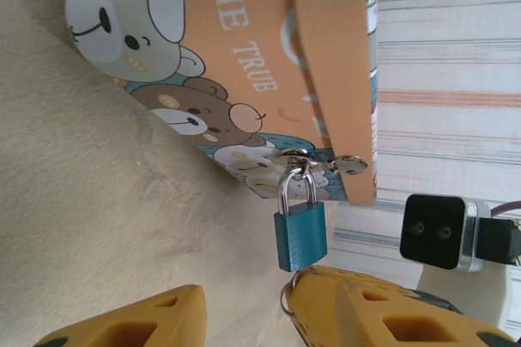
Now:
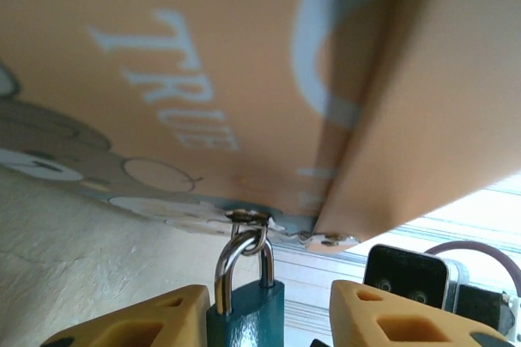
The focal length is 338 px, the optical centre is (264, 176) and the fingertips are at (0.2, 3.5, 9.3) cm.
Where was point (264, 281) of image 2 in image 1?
[310, 200]
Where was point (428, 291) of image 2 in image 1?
[452, 225]
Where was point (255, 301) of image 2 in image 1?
[303, 210]
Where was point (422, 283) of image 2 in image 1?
[447, 219]
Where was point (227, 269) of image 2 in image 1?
[284, 189]
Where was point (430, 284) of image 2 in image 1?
[453, 219]
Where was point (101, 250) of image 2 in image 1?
[208, 193]
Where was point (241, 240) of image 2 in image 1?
[292, 169]
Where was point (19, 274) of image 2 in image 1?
[170, 195]
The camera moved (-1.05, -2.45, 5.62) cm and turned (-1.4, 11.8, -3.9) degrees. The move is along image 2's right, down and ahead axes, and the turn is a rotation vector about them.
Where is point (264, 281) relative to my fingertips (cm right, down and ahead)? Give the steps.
Same point in image 1: (310, 200)
Lens distortion: small
Corrected for the turn = (310, 200) rotated by (1.4, -11.8, 3.9) degrees = (239, 192)
Disparity in y = 192 - 281 = -89 px
Pixels from centre = 192 - 176 = 16 px
Depth = (focal length × move down - pixels from centre × move ahead) / disparity = (338 × (-2.45) - 16 × 5.62) / (-89) = (-828.1 - 89.92) / (-89) = -918.02 / (-89) = 10.3 cm
Right of the camera = (x - centre x) × depth / focal length = (264 - 264) × 10.3 / 338 = 0.0 cm
Down from the camera = (y - centre y) × depth / focal length = (281 - 176) × 10.3 / 338 = 3.2 cm
From the fingertips = (right, down, depth) - fingertips = (0.0, 3.2, 10.3) - (0.2, 3.5, 9.3) = (-0.2, -0.3, 1.0) cm
If I closed now, would that point be between the fingertips? maybe
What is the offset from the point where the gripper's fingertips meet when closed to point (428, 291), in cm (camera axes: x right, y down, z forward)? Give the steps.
Same point in image 1: (452, 225)
Lens distortion: small
Corrected for the turn = (452, 225) rotated by (1.4, -11.8, 3.9) degrees = (366, 222)
Disparity in y = 222 - 291 = -69 px
Pixels from centre = 222 - 176 = 46 px
Depth = (focal length × move down - pixels from centre × move ahead) / disparity = (338 × (-2.45) - 46 × 5.62) / (-69) = (-828.1 - 258.52) / (-69) = -1086.62 / (-69) = 15.7 cm
Right of the camera = (x - centre x) × depth / focal length = (428 - 264) × 15.7 / 338 = 7.6 cm
Down from the camera = (y - centre y) × depth / focal length = (291 - 176) × 15.7 / 338 = 5.3 cm
From the fingertips = (right, down, depth) - fingertips = (7.6, 5.3, 15.7) - (0.2, 3.5, 9.3) = (7.4, 1.8, 6.4) cm
If I closed now, would that point be between the fingertips? no
